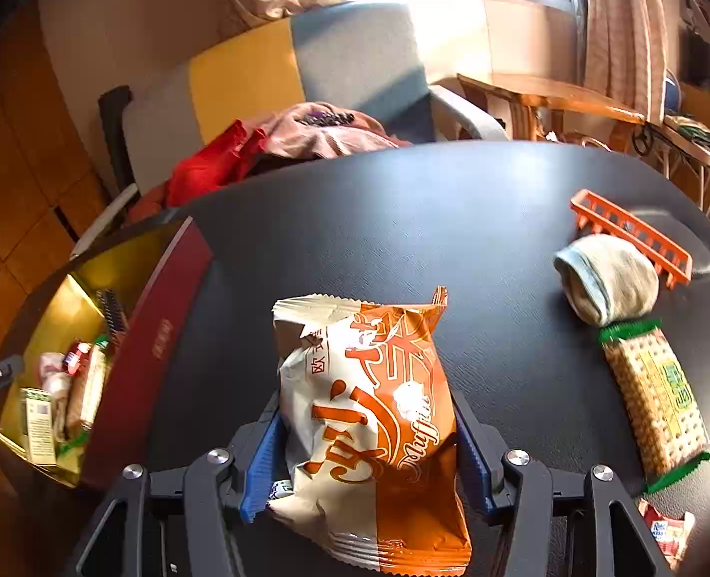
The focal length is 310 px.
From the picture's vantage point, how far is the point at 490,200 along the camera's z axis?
286 mm

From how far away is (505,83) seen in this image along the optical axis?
725mm

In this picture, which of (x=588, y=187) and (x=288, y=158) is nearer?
(x=588, y=187)

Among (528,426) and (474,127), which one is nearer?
(528,426)

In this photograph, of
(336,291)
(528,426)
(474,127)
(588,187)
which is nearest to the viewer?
(528,426)

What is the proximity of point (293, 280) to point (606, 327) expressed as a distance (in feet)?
0.801

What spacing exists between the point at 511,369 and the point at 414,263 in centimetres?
11.4

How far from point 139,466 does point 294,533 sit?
99 mm

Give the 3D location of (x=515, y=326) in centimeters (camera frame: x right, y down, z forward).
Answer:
(10.4, 2.3, 18.0)

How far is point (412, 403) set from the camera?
8.6 cm

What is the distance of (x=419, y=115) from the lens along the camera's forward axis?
82.6 cm

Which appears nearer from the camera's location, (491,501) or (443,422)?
(491,501)

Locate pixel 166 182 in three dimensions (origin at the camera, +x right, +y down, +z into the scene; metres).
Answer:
(-0.589, -0.343, 0.790)

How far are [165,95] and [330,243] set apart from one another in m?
1.058

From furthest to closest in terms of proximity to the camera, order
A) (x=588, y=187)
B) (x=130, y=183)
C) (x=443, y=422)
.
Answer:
(x=130, y=183)
(x=588, y=187)
(x=443, y=422)

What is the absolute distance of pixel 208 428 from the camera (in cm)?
17.1

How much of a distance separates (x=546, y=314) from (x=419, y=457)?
0.502 feet

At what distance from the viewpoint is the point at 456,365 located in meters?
0.171

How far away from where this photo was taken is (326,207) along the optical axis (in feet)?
1.097

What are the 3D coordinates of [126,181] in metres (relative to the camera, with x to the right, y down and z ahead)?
(-0.975, -0.482, 0.990)

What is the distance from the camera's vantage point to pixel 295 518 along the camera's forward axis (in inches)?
2.88

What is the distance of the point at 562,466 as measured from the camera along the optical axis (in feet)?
0.365

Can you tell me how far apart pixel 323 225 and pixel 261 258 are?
0.071 m
